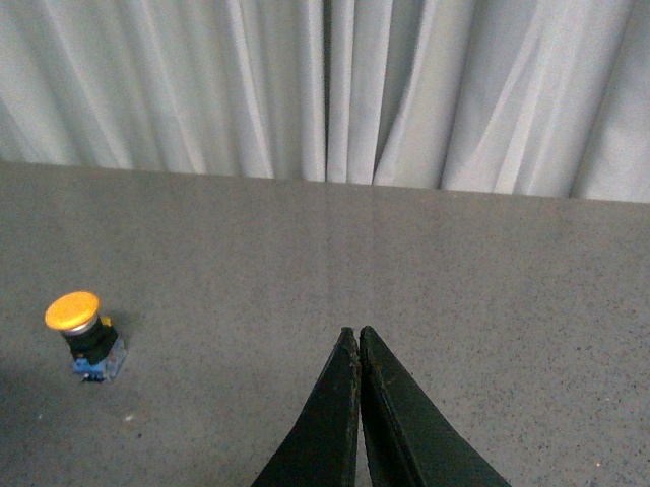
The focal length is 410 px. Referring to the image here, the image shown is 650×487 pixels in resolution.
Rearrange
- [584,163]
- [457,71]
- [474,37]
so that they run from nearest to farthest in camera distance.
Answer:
1. [474,37]
2. [457,71]
3. [584,163]

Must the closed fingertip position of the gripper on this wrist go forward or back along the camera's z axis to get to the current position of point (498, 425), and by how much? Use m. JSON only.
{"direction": "forward", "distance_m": 0.195}

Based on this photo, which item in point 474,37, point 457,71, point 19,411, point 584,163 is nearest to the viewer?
point 19,411

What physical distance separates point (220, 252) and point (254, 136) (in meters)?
0.22

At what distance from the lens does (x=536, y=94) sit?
1.592 feet

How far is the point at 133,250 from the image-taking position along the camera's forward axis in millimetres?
497

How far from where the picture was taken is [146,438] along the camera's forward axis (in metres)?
0.29

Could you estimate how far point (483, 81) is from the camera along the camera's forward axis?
483mm

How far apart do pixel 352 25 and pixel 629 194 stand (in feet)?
1.42

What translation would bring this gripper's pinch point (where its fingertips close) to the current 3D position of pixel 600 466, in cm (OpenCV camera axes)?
(17.8, 12.5, 17.0)

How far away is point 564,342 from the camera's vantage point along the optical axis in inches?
14.11

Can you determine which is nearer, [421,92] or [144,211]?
[421,92]

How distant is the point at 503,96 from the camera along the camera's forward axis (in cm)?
48.2

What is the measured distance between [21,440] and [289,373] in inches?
7.95

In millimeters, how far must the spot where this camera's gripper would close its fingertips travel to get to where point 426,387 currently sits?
252

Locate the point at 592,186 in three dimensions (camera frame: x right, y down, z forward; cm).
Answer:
(37.0, -8.6, 55.4)

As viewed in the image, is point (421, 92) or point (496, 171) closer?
point (421, 92)

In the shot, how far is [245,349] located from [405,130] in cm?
37.3

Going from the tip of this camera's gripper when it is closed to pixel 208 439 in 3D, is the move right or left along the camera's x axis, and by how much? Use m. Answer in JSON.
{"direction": "left", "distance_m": 0.092}

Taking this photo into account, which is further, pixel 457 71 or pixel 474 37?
pixel 457 71

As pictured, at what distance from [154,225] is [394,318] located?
0.35 m

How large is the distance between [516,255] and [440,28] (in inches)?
11.10

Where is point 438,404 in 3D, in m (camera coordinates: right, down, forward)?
(0.087, 0.121, 0.311)

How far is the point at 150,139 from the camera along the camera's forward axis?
0.68 meters

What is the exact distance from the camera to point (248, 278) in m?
0.45

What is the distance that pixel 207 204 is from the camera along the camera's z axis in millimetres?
592

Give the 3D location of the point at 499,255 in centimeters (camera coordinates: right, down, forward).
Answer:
(20.3, 0.8, 47.1)
